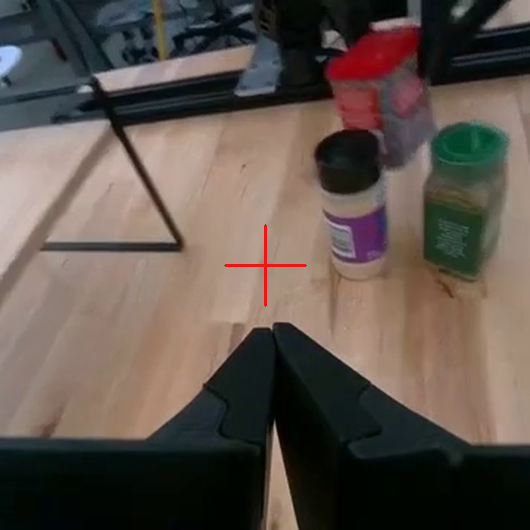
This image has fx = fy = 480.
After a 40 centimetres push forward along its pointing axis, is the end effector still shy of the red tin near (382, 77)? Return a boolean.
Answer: False
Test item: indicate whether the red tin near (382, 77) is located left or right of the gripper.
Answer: Right
